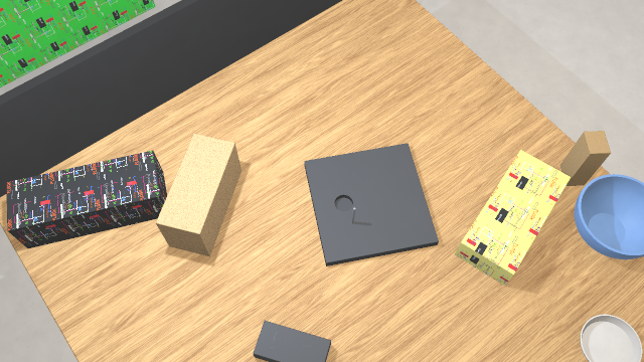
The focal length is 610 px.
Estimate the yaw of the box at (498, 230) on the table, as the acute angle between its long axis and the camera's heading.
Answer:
Roughly 35°.
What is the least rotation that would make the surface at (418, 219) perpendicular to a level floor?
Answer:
Roughly 90°.
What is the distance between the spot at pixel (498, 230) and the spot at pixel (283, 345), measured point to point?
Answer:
Roughly 41.4 cm.
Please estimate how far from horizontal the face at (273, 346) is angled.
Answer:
Roughly 0°.
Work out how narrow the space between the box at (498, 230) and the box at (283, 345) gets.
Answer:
Roughly 27.3 cm.
